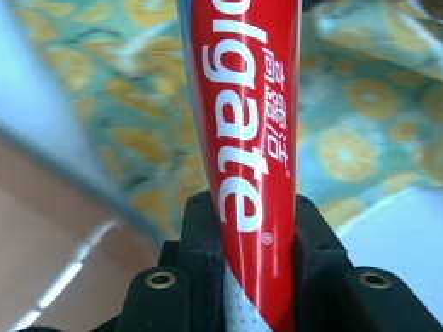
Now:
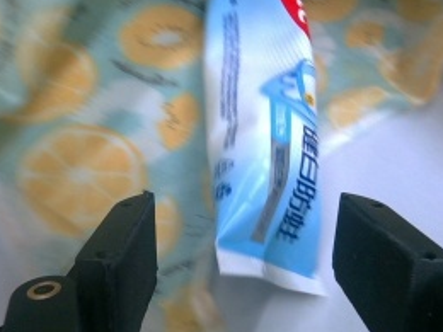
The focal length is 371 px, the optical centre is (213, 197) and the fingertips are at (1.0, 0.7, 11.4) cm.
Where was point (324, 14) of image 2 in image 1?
[376, 114]
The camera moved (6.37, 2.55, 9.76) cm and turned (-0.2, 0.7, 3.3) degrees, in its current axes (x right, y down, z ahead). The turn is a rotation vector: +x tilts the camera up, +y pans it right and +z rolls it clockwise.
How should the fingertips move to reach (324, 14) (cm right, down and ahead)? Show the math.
Same point in image 1: (376, 114)
Lens distortion: small
Without the rotation = (376, 114) rotated by (0.2, -0.7, -3.3) degrees = (366, 104)
Disparity in y = 104 − 14 = 90 px
Pixels from centre = 104 − 197 = -93 px
Depth = (focal length × move down − pixels from centre × move ahead) ÷ disparity = (371 × 2.55 − (-93) × 9.76) ÷ 90 = (946.05 − (-907.68)) ÷ 90 = 1853.73 ÷ 90 = 20.6 cm
Right of the camera = (x − centre x) × depth ÷ focal length = (324 − 213) × 20.6 ÷ 371 = 6.2 cm
Down from the camera = (y − centre y) × depth ÷ focal length = (14 − 197) × 20.6 ÷ 371 = -10.2 cm
From the fingertips = (right, down, depth) − fingertips = (6.2, -10.2, 20.6) − (1.0, 0.7, 11.4) = (5.2, -10.9, 9.2) cm
Would the fingertips close on that exact spot? no
